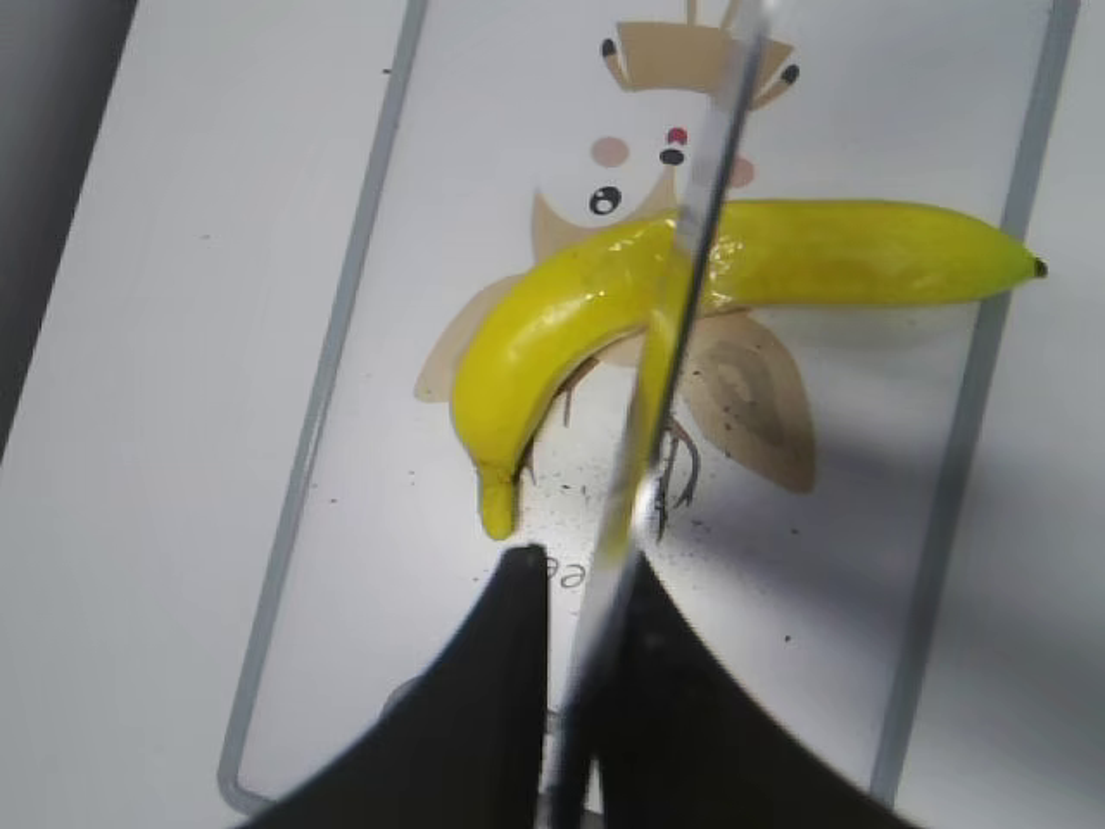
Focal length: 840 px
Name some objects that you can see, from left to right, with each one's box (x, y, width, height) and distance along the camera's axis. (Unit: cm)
1. white cartoon placemat: [237, 0, 813, 798]; 27.3 cm
2. yellow banana: [451, 200, 595, 339]; 25.7 cm

